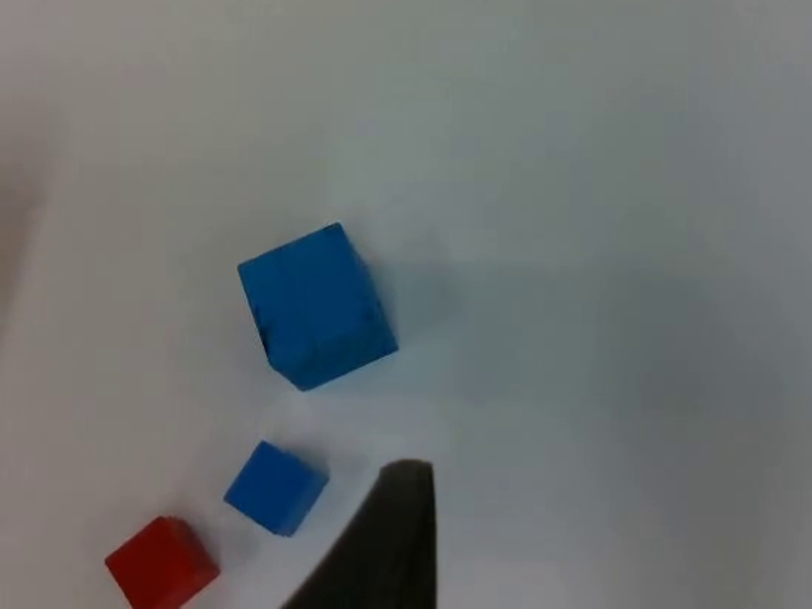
what sideways direction should the small blue cube at (x=274, y=489) move in to be centred in the image horizontally?
A) right
B) left
-> A
Can you confirm whether the small blue cube at (x=274, y=489) is wider than 5 centimetres?
A) Yes
B) No
-> B
